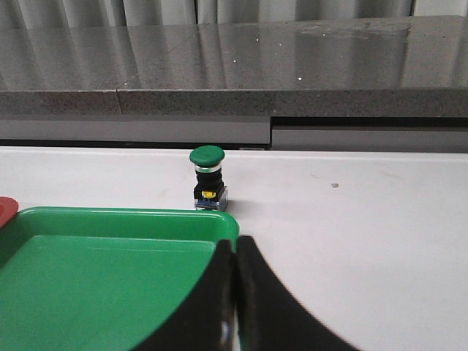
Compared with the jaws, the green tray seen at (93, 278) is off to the left.
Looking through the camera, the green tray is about 34 cm away.
